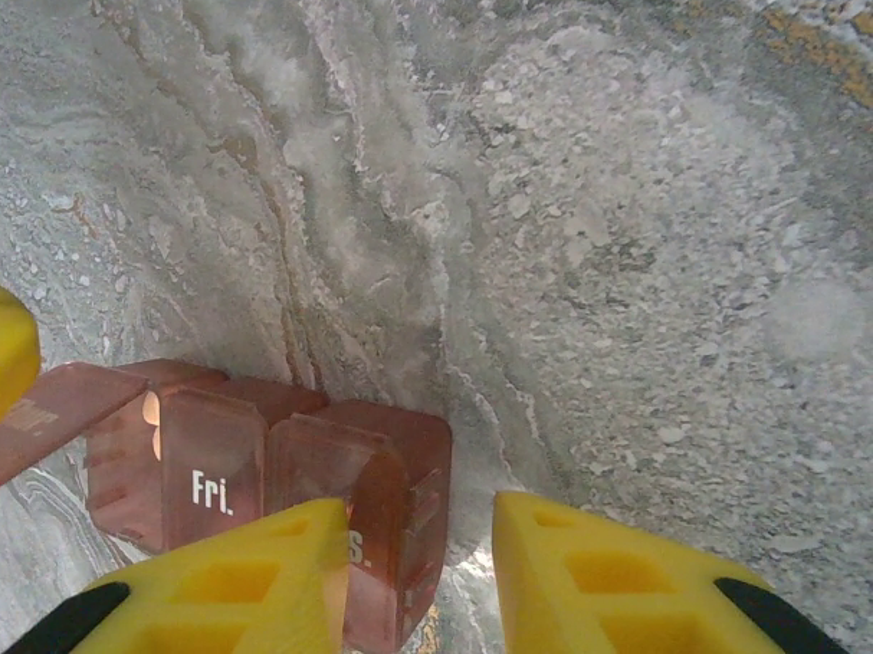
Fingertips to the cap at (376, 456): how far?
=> 1.4 cm.
